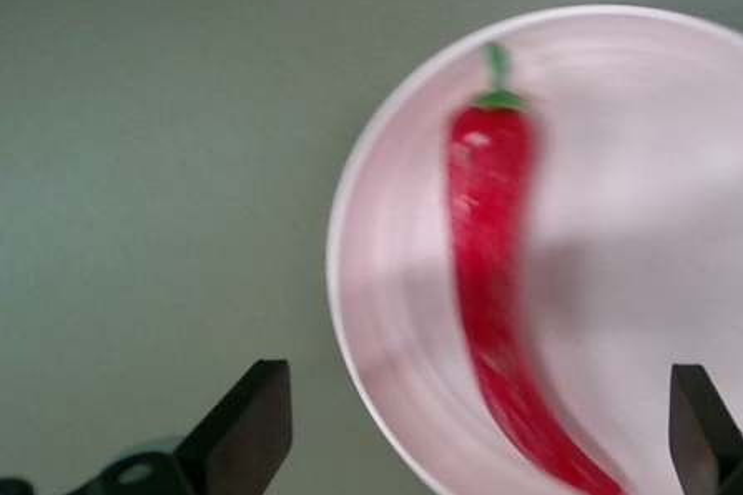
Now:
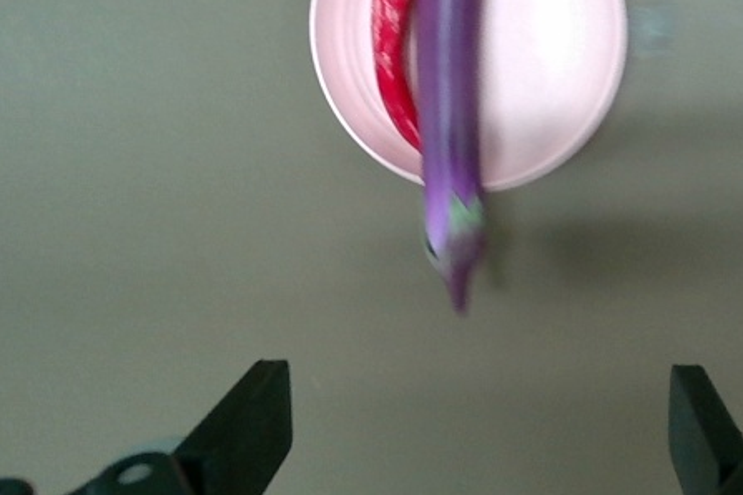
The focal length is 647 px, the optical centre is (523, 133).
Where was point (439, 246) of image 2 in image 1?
out of view
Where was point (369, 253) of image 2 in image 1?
out of view
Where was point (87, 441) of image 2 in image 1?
out of view
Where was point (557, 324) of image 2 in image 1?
out of view
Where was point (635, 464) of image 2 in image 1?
out of view
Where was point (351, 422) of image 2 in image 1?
out of view
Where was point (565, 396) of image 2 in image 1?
out of view
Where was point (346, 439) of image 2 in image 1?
out of view
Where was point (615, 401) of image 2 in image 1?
out of view
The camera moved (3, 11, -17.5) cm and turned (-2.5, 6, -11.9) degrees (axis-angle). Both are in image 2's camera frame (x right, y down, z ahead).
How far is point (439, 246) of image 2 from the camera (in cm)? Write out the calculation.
Same point in image 1: out of view, so can't triangulate
Depth ≈ 37.1 cm
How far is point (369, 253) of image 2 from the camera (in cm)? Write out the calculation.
Same point in image 1: out of view, so can't triangulate
Depth ≈ 44.8 cm
